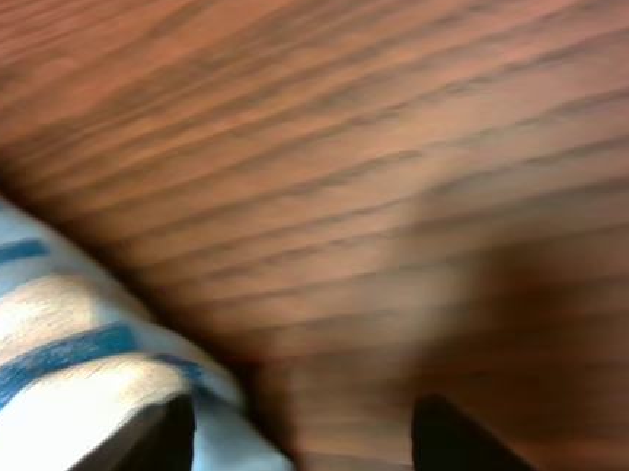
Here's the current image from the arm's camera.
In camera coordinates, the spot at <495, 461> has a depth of 63 millimeters.
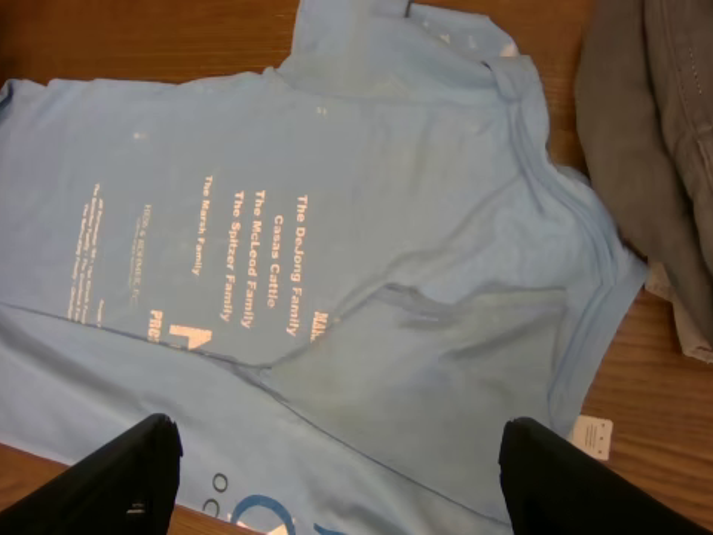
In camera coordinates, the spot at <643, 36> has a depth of 276 millimeters.
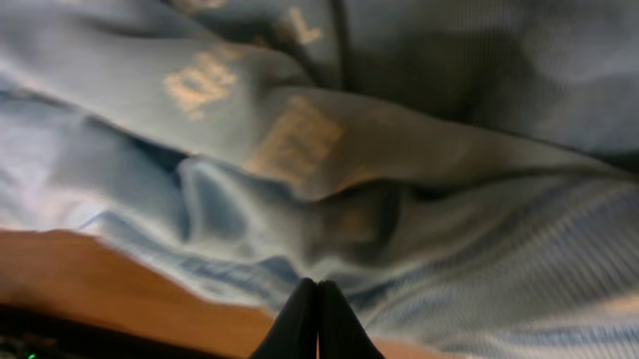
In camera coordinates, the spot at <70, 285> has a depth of 274 millimeters.
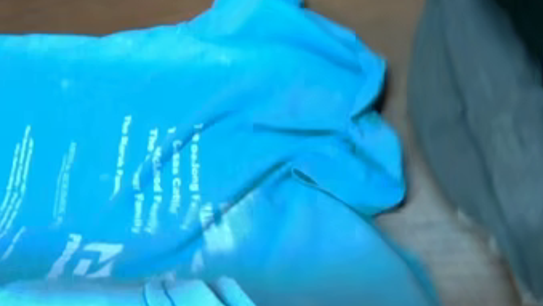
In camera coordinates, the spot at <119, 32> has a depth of 551 millimeters.
